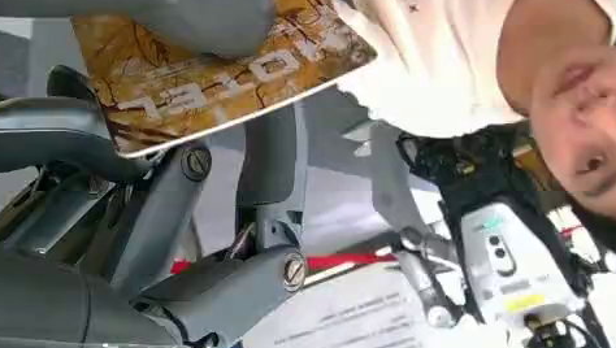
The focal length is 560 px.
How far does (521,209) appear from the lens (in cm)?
181.8

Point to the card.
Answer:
(218, 66)

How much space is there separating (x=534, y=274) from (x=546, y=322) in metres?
0.161

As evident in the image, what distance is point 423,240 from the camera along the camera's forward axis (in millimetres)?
1954

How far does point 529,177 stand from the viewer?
197.0 centimetres

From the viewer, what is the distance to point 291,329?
6723mm

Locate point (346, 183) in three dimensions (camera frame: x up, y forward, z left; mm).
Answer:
(-69, 4256, -276)

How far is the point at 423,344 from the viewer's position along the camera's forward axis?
6.300 metres

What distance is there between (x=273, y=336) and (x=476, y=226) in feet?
17.461

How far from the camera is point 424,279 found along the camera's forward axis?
1.930m

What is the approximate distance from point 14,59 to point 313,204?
292.9 centimetres

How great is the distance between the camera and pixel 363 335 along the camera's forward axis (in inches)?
255.16

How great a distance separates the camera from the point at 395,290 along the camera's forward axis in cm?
648.1

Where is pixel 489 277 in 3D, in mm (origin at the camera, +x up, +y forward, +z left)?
(-322, 1821, -563)
